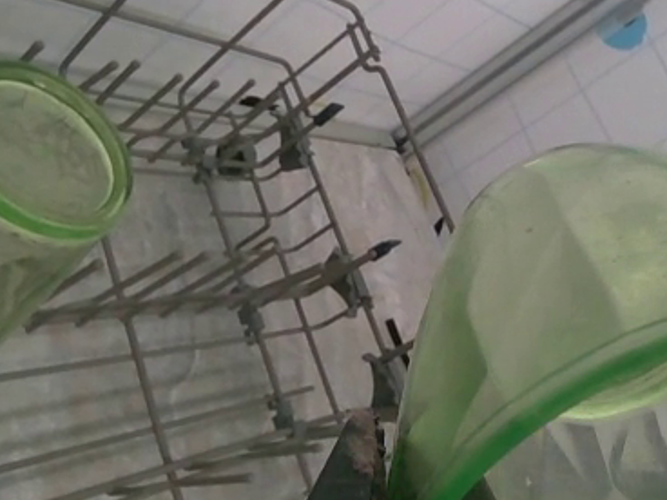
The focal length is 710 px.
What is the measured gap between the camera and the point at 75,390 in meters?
0.390

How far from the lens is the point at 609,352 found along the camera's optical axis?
0.249ft

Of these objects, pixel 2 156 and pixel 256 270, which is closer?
pixel 2 156

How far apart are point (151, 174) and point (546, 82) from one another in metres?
0.464

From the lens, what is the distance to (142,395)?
0.417 meters

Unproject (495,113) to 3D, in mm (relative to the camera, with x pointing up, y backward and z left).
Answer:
(158, -801, -187)

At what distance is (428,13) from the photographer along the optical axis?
63.6 centimetres

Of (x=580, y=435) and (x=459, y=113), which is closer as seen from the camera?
(x=580, y=435)

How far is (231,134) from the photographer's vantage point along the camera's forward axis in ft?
1.697

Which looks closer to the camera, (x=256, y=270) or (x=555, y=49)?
(x=256, y=270)

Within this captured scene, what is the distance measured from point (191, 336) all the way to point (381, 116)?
0.419 metres

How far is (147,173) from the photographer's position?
0.502 m

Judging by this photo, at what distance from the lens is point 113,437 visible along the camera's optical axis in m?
0.389

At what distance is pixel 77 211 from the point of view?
21.7 cm

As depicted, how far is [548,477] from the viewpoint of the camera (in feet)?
0.525

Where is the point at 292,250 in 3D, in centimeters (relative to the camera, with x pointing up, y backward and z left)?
(0.0, -57.1, 3.1)

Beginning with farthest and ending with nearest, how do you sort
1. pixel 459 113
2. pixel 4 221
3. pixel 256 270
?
pixel 459 113
pixel 256 270
pixel 4 221

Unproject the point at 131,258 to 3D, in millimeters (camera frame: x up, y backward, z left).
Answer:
(-4, -459, 126)

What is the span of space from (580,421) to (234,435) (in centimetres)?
32.3

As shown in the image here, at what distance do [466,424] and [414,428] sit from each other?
0.012 m

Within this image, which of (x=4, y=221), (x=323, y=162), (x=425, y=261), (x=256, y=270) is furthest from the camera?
(x=425, y=261)

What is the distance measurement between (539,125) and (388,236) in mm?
227

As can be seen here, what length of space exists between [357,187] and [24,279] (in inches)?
19.86
